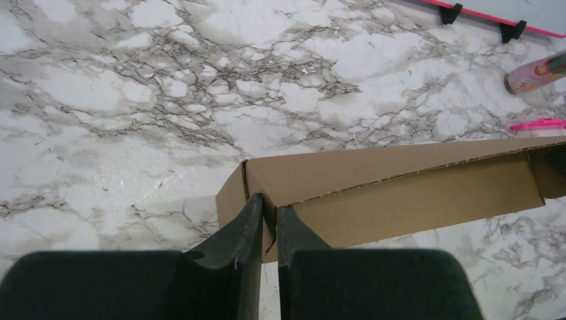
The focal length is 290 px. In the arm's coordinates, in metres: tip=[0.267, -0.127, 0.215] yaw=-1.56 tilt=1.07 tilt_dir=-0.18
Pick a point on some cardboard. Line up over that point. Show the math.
Cardboard: pixel (372, 195)
Spot straight below the gripper: (222, 207)
Error right in the image ≈ 0.085 m
Error up in the image ≈ 0.005 m
Image right, in the arm's axes = (cos(yaw), sin(yaw)) = (cos(-1.56), sin(-1.56)) = (0.011, -1.000)
Image up, in the arm's axes = (-sin(yaw), cos(yaw)) = (1.000, 0.011)
Move = error right · image right + error up · image up = 0.085 · (0.011, -1.000) + 0.005 · (1.000, 0.011) = (0.006, -0.085) m
Goal = tip + move = (0.267, -0.127) + (0.006, -0.085) = (0.273, -0.212) m
Distance to move = √(0.006² + (-0.085)²) = 0.085 m
Lined up before the move (within 0.02 m)? 0.085 ≥ 0.02, so no
